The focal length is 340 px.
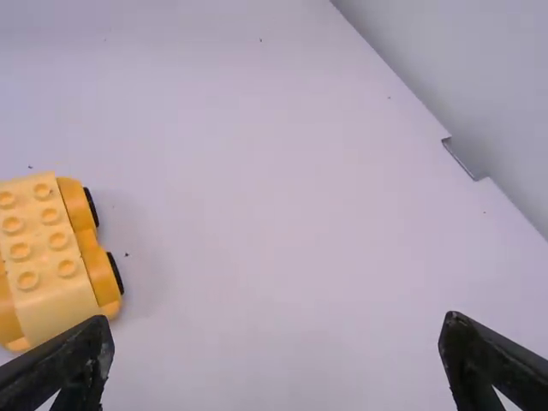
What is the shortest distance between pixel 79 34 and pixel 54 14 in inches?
1.27

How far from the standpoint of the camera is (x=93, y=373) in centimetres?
8.6

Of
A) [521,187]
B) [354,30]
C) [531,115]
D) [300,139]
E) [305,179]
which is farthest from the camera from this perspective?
[354,30]

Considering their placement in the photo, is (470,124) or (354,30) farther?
(354,30)

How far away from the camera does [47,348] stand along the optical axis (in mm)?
72

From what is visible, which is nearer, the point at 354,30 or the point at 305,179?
the point at 305,179

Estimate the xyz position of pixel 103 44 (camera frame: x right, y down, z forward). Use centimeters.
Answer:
(-16.0, -15.3, 31.0)

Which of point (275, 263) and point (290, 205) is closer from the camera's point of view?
point (275, 263)

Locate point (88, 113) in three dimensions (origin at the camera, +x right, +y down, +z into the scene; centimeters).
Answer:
(-14.8, -7.6, 26.5)

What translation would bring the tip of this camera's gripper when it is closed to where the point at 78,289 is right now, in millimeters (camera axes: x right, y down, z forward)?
(-97, 4, 67)

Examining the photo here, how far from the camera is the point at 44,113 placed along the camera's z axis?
0.826 feet

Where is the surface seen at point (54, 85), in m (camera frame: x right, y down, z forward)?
(-0.179, -0.101, 0.269)

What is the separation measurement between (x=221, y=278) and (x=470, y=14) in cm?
41.8

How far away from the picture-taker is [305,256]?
0.258 m

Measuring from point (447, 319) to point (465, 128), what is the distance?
417 millimetres

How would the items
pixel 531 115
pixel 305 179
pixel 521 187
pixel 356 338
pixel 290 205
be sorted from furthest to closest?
pixel 521 187 > pixel 531 115 > pixel 305 179 > pixel 290 205 > pixel 356 338

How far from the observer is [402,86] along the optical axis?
45.0 cm

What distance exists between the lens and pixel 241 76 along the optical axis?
0.350 metres

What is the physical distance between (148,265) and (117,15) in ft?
0.902

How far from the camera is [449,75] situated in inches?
16.94

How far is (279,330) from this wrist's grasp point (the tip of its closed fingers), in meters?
0.135

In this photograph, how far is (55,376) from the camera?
71 millimetres

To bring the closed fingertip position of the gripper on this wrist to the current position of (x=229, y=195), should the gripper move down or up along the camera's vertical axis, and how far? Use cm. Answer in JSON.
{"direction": "up", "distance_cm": 4.6}

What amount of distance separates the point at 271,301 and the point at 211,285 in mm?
42

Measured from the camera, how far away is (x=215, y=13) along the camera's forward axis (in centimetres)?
39.8

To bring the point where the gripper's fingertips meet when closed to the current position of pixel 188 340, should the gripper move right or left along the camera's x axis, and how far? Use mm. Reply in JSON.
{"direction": "left", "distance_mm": 53}

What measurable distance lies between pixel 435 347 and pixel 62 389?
0.251 metres
